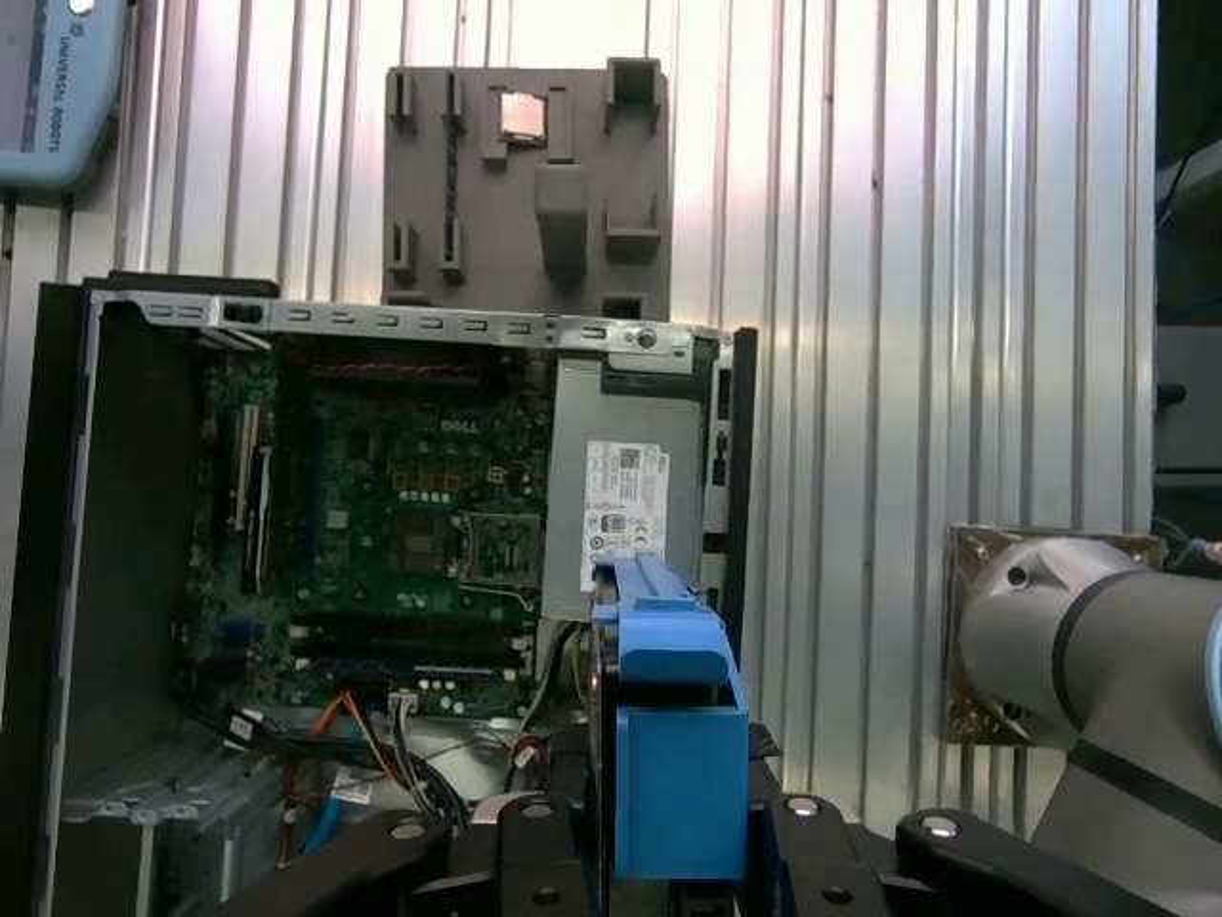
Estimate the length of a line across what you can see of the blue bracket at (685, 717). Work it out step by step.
Actual size ≈ 2.1 cm
Edges: (615, 723), (747, 713)
Apparent size = √((747 - 615)² + (723 - 713)²) = 132 px
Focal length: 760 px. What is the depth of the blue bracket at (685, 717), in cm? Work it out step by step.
Distance from the camera = focal length · actual size / apparent size = 760 · 2.1 / 132 = 12.1 cm
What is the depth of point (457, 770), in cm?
52.2
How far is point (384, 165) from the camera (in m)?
0.55
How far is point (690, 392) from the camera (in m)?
0.39
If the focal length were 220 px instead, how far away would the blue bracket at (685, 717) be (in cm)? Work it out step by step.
Distance from the camera = focal length · actual size / apparent size = 220 · 2.1 / 132 = 3.5 cm
